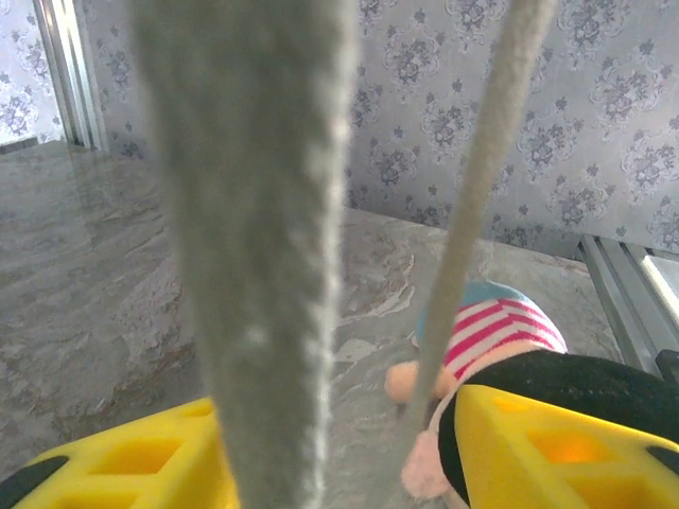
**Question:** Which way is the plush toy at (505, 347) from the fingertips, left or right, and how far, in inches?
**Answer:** right by 3.3

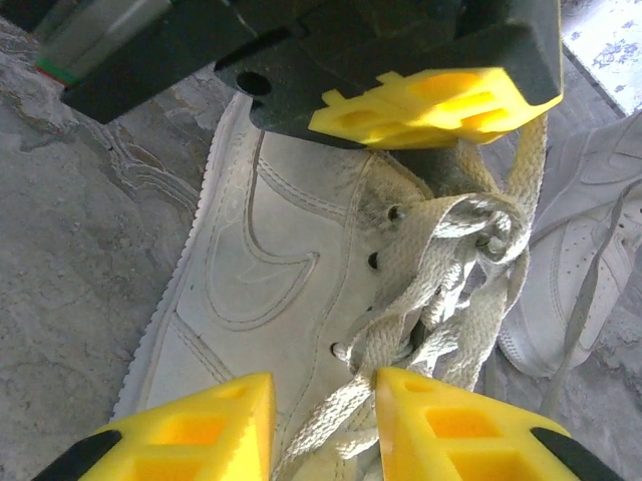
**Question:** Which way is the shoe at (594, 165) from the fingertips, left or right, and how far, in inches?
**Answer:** right by 8.7

